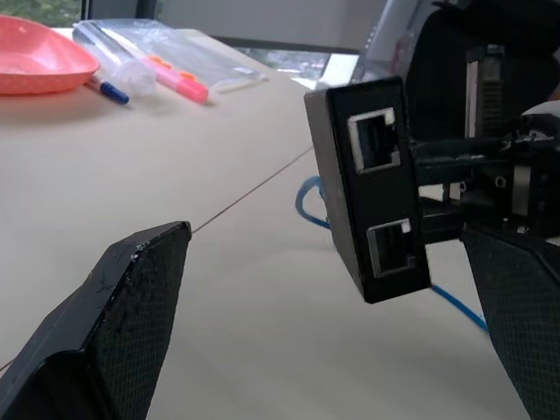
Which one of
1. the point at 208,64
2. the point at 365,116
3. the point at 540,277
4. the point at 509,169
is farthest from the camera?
the point at 208,64

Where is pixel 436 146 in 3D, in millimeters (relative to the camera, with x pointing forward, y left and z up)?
(133, -54, 22)

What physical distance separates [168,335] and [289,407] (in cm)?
13.4

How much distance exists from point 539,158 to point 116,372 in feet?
0.43

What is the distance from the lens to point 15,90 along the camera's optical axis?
0.36m

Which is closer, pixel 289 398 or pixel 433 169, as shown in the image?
pixel 433 169

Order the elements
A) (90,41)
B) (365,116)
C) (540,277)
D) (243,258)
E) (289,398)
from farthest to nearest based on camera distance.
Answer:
1. (90,41)
2. (243,258)
3. (289,398)
4. (365,116)
5. (540,277)

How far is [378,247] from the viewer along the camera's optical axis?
109mm

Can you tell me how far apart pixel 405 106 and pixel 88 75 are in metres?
0.40

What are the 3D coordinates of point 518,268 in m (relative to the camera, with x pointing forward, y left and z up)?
(0.075, -0.047, -0.012)

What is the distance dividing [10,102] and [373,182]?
0.37 m

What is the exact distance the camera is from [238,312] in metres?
0.23

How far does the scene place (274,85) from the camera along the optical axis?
654 mm

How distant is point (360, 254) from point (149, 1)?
0.88 meters

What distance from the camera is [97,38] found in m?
0.47

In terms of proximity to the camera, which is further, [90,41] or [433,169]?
[90,41]

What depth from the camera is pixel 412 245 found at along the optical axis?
111 millimetres

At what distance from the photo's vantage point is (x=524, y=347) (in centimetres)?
7.2

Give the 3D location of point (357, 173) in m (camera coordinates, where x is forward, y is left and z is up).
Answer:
(0.104, -0.021, 0.010)

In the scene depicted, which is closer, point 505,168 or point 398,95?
point 398,95

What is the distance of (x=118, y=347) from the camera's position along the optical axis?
0.207ft

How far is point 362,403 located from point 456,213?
131 millimetres

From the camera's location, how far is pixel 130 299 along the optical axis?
67 mm
